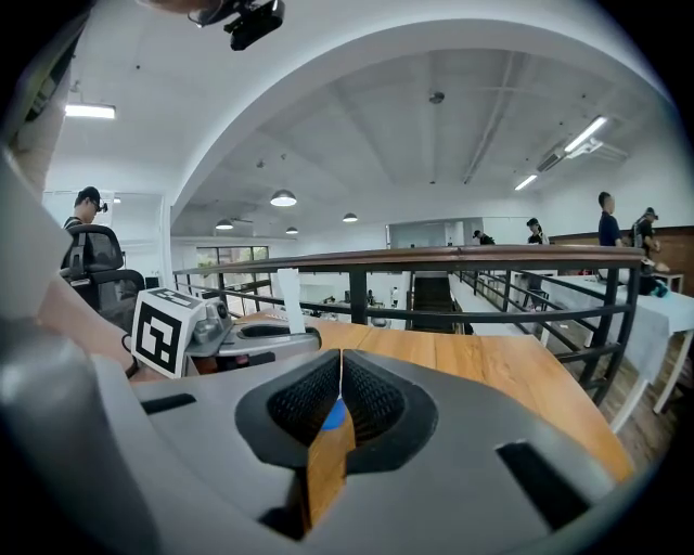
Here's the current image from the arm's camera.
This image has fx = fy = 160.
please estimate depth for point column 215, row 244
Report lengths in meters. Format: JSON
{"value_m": 5.70}
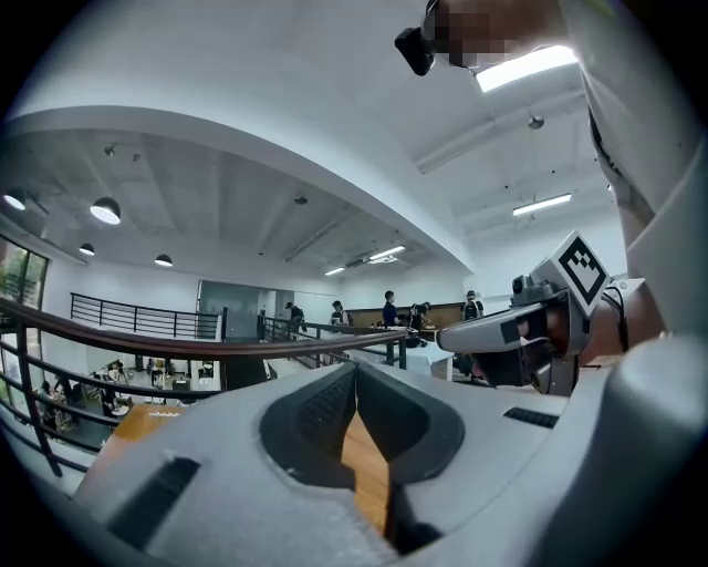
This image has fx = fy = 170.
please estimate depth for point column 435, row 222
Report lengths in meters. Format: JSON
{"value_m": 2.65}
